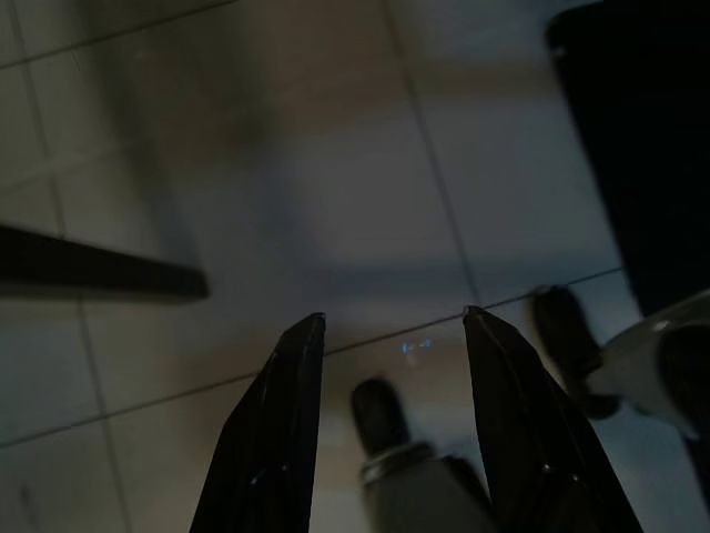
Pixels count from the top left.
The z-distance from the camera to the spot at pixel 681,370 is 0.348 metres.
The z-distance from the camera to the spot at pixel 648,384 is 0.386 metres.
The z-distance from the camera to the spot at pixel 508,302 is 0.634 metres.
